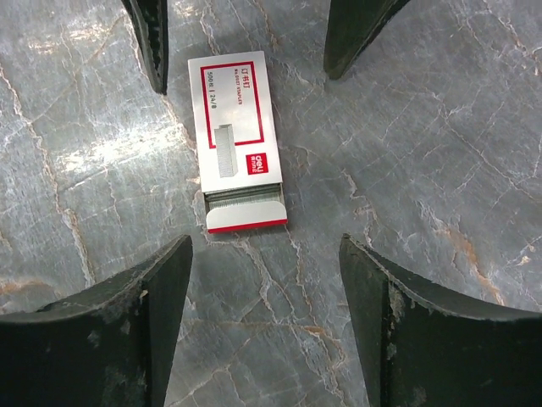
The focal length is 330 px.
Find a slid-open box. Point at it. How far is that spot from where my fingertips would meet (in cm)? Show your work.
Where the fingertips would meet: pixel (264, 244), depth ~ 14.9 cm
Slid-open box: pixel (235, 139), depth ~ 16.1 cm
Ahead = object depth - fingertip depth = 16.1 - 14.9 = 1.2 cm
Right of the fingertips ~ -1.4 cm
Down from the fingertips ~ -5.0 cm
Distance = sqrt(ahead**2 + right**2 + down**2) = sqrt(1.2**2 + (-1.4)**2 + (-5.0)**2) = 5.3 cm
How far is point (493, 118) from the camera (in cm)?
17.9
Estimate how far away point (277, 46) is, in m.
0.180
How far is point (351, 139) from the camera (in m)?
0.175
